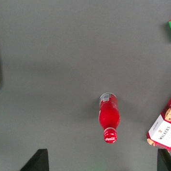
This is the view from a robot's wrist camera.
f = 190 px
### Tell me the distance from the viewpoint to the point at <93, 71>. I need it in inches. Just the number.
20.9

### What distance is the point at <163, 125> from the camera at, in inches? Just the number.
20.8

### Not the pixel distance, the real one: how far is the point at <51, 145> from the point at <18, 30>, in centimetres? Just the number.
36.7

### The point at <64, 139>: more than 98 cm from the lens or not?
no

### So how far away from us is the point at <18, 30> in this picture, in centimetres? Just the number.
51.3

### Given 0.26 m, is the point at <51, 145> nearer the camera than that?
no

